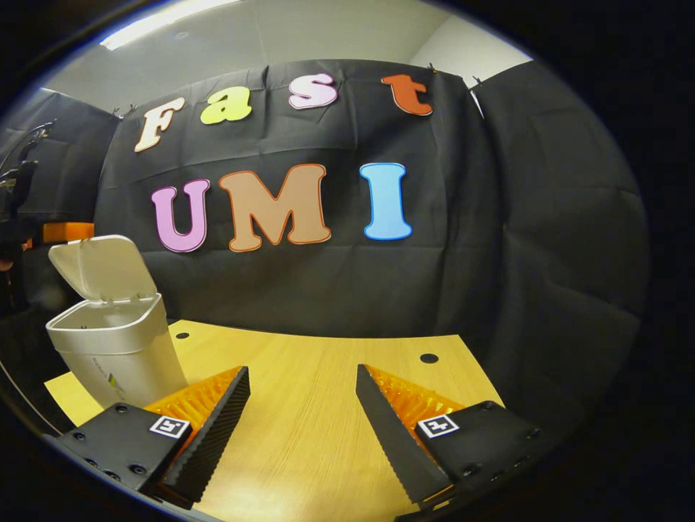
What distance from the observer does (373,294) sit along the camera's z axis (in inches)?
30.78

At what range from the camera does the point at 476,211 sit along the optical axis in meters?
0.747

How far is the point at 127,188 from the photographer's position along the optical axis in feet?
2.187

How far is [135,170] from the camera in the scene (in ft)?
2.157

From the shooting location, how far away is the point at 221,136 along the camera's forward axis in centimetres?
71.1

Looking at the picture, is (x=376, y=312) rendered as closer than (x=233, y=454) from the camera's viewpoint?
No

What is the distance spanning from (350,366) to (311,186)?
621 mm

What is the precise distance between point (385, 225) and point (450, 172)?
333 millimetres

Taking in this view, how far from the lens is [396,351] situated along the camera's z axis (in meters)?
0.638

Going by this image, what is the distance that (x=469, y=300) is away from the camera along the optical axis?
77.9cm

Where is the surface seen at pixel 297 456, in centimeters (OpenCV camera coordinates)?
(-5.9, 35.5, 25.2)

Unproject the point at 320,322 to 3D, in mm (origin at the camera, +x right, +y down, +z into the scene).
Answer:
(-89, 238, 794)

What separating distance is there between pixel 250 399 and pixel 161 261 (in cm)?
73.0

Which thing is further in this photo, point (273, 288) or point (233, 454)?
point (273, 288)

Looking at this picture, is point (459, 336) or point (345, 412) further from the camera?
point (459, 336)

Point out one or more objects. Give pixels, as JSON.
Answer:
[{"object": "raised lid", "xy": [103, 268]}]

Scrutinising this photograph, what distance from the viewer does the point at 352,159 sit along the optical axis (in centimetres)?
73.5

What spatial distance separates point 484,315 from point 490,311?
32mm
